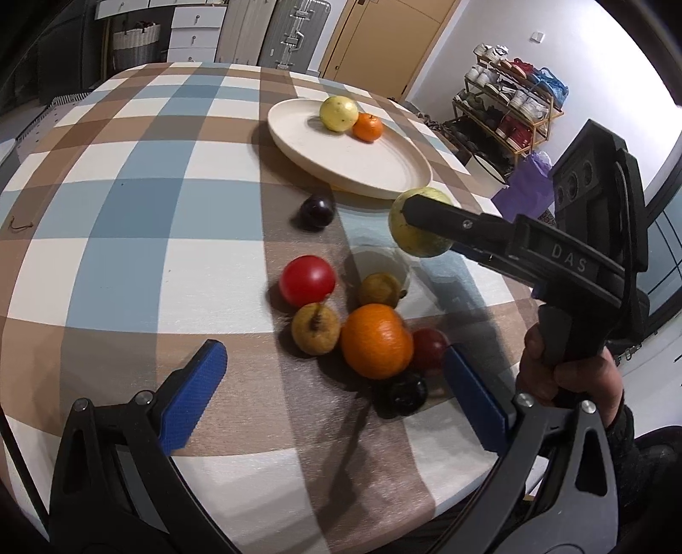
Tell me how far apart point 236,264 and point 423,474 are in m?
0.212

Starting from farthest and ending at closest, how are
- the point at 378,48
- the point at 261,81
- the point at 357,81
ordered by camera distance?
1. the point at 357,81
2. the point at 378,48
3. the point at 261,81

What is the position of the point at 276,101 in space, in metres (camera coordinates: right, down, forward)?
(-0.101, -0.294, 0.392)

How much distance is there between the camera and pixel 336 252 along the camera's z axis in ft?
0.755

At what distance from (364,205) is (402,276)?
95 millimetres

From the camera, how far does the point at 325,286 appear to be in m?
0.173

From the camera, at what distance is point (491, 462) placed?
154mm

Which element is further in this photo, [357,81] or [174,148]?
[357,81]

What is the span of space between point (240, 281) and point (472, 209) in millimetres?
397

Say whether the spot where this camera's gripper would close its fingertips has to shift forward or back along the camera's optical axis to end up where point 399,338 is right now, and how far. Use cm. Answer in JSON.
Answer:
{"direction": "forward", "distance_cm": 2.0}

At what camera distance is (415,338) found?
174 mm

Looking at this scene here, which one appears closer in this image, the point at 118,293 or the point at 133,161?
the point at 118,293

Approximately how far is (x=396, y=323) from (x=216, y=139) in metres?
0.285

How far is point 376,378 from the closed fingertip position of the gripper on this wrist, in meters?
0.045

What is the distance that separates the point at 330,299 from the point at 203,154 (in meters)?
0.211

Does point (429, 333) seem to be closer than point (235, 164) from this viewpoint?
Yes

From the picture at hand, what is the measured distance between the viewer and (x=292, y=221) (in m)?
0.233

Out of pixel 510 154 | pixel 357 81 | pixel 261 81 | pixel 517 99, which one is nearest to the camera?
pixel 261 81

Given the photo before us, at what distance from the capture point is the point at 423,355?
0.165 metres

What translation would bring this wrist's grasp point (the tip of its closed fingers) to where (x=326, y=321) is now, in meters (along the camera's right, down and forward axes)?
(-0.004, -0.002, 0.026)

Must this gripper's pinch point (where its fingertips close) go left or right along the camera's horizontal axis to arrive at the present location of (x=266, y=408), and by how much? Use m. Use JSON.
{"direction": "left", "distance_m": 0.040}

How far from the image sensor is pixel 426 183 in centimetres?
32.5

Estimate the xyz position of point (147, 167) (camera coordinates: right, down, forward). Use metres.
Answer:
(-0.193, -0.104, 0.208)

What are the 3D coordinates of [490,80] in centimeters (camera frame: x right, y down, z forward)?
(118.8, -141.6, 133.7)

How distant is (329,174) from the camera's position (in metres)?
0.251

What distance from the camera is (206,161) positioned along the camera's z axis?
0.241 meters

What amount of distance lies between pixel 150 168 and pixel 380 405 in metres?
0.300
